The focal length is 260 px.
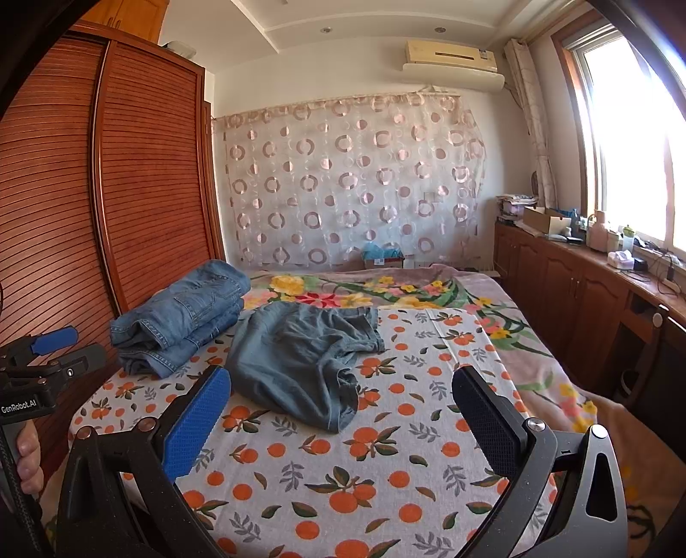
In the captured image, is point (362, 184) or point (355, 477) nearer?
point (355, 477)

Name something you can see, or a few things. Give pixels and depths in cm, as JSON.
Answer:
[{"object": "pants", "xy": [299, 360], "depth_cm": 44.0}]

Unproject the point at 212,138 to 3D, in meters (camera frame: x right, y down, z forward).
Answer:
(-1.140, -1.370, 1.911)

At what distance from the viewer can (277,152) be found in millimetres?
1985

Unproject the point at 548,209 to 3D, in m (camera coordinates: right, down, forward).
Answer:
(1.513, -0.610, 1.455)

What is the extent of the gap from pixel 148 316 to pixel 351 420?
0.387 metres

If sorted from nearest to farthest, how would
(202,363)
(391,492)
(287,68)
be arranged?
(391,492) → (202,363) → (287,68)

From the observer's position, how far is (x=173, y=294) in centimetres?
50.5

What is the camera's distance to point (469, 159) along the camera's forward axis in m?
1.800

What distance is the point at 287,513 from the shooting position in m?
0.206

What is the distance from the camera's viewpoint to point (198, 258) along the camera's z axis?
1.251 m

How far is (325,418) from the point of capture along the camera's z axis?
1.083ft

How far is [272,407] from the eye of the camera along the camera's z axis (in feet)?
1.159

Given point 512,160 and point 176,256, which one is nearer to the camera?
point 176,256

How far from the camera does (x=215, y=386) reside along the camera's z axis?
3.98 inches

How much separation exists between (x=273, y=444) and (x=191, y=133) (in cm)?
145.2

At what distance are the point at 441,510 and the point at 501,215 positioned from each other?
2.273 metres

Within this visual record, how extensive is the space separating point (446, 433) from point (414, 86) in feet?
7.648
